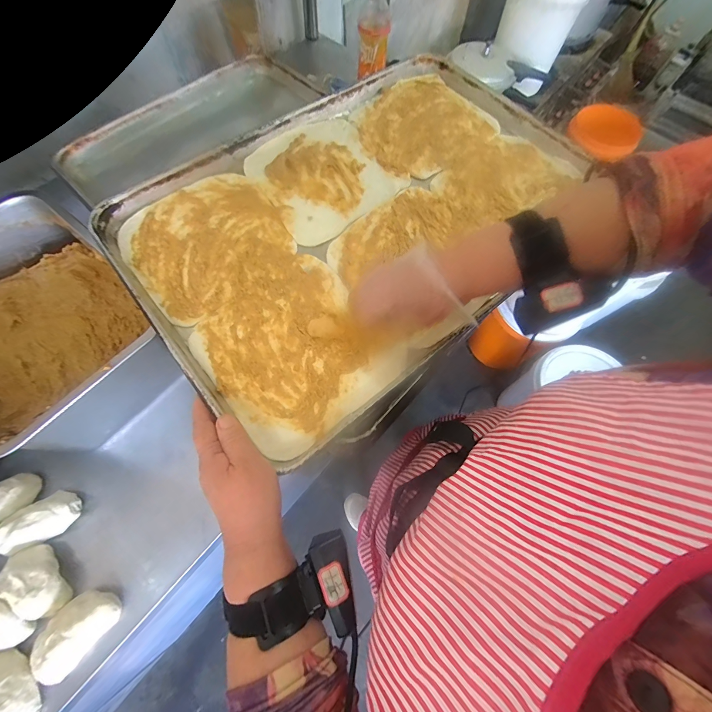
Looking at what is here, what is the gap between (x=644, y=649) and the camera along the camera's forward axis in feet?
0.408

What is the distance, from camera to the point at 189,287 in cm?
37.9

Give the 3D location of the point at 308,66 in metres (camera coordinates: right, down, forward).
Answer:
(-0.128, -0.785, 0.885)

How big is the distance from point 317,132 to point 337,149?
45 mm

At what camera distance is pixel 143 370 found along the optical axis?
51.6cm

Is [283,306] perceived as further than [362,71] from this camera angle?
No

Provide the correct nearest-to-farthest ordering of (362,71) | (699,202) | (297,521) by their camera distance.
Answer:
(699,202), (362,71), (297,521)

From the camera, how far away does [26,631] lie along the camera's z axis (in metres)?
0.400

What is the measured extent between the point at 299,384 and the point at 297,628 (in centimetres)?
20.1

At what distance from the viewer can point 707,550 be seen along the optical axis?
12.9 cm

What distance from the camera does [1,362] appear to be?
18.41 inches

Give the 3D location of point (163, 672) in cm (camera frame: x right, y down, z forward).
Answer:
(-60.7, 99.6, 102.9)

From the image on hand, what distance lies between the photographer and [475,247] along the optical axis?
11.14 inches

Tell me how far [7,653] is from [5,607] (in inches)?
2.03

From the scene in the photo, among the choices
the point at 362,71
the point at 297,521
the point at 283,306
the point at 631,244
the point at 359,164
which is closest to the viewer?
the point at 631,244

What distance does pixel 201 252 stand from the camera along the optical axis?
15.84 inches

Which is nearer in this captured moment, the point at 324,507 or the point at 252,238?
the point at 252,238

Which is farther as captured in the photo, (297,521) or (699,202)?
(297,521)

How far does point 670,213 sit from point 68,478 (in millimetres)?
752

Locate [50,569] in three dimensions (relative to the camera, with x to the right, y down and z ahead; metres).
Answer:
(-0.393, 0.275, 0.420)

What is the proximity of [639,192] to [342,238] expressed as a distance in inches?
11.38

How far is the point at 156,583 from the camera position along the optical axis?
1.531 feet

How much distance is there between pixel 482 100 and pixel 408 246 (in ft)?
1.054
